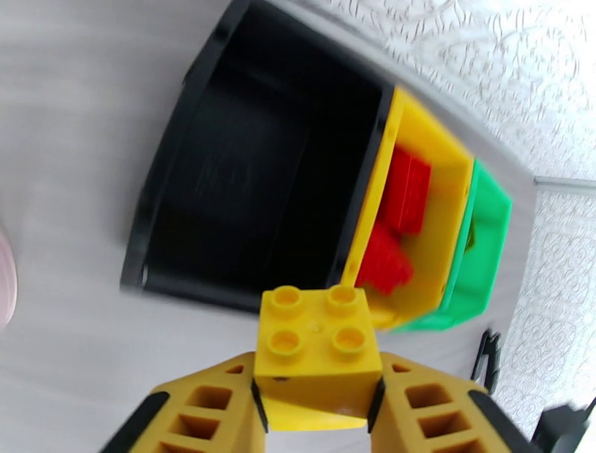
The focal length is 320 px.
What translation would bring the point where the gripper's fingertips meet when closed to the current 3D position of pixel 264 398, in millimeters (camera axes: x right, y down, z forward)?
(-14, -2, -19)

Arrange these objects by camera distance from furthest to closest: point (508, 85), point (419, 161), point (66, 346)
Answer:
point (508, 85)
point (419, 161)
point (66, 346)

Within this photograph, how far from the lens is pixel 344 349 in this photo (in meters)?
0.069

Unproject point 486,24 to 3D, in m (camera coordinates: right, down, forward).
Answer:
(0.163, -0.178, 0.202)

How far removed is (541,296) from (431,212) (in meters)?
0.613

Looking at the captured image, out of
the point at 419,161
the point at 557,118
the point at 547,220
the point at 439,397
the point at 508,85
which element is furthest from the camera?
the point at 547,220

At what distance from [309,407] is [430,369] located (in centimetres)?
3.4

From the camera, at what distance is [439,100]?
356 mm

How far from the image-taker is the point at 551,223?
0.600m

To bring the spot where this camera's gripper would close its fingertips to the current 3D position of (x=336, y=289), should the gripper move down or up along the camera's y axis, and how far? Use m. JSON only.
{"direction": "up", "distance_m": 0.029}

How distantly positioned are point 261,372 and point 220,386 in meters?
0.012

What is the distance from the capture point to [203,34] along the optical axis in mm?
193

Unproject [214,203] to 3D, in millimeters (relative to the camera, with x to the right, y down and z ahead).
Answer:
(-66, -12, 214)

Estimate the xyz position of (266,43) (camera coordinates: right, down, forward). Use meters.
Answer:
(-0.025, -0.107, 0.166)

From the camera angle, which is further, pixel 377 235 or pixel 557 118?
pixel 557 118

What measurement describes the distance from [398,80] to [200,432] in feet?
1.139

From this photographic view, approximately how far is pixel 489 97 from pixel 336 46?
28.8cm

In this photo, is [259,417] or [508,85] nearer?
[259,417]

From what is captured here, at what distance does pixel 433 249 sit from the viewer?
0.263 m

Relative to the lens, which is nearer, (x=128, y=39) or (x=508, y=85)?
(x=128, y=39)

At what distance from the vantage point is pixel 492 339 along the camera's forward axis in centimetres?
50.0

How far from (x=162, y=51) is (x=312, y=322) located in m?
0.205

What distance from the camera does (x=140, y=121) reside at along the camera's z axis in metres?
0.179

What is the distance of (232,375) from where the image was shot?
7.2 cm

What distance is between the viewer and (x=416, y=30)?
0.248 meters

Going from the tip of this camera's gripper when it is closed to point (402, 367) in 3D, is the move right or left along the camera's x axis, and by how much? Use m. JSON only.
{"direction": "right", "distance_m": 0.024}

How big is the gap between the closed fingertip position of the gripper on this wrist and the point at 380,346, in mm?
274
